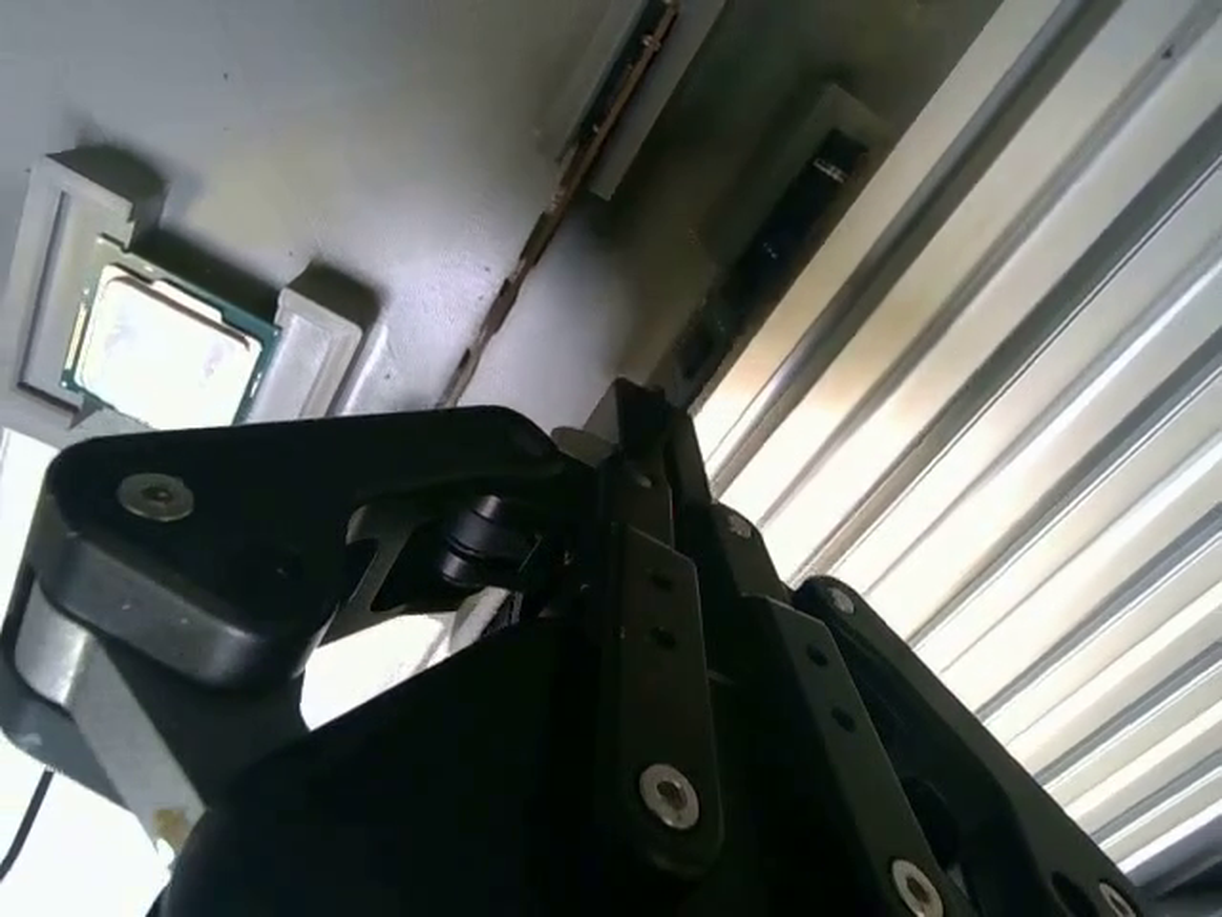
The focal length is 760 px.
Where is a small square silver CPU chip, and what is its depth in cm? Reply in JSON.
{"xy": [159, 354], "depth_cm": 15.3}
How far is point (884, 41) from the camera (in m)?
0.135
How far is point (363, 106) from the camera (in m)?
0.140
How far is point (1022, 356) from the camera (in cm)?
17.3
